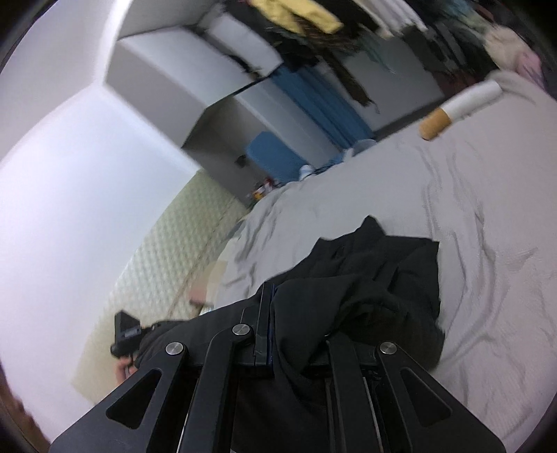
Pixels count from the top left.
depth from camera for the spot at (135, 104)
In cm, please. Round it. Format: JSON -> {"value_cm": 119}
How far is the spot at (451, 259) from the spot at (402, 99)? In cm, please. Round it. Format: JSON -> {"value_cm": 219}
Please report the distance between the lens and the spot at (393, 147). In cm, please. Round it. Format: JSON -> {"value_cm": 70}
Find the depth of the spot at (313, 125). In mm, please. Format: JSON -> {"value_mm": 1999}
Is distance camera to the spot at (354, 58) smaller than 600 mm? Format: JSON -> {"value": false}
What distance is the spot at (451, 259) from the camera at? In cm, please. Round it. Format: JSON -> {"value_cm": 30}
